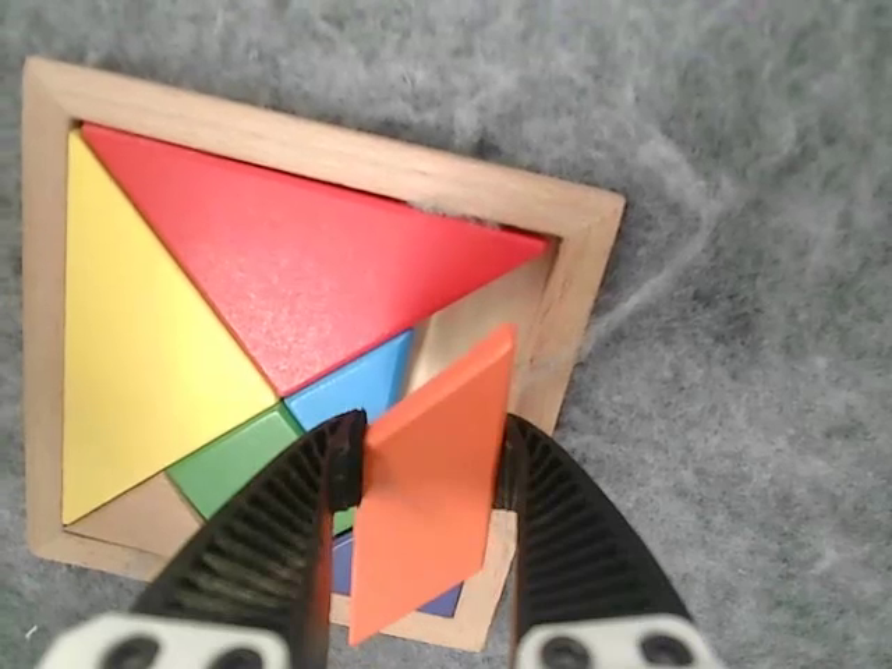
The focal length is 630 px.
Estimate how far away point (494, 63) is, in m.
0.132
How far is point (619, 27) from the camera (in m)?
0.128
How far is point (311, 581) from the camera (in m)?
0.087
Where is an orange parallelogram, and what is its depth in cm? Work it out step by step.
Pixel: (425, 481)
Endpoints: (365, 475), (493, 493)
Apparent size = √((493 - 365)² + (493 - 475)²) = 129 px
True size ≈ 2.6 cm
Distance from the camera = focal length · true size / apparent size = 630 · 2.6 / 129 = 12.7 cm
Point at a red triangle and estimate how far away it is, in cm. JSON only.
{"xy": [307, 287], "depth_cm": 14.1}
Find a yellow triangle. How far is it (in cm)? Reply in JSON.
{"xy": [134, 340], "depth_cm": 14.7}
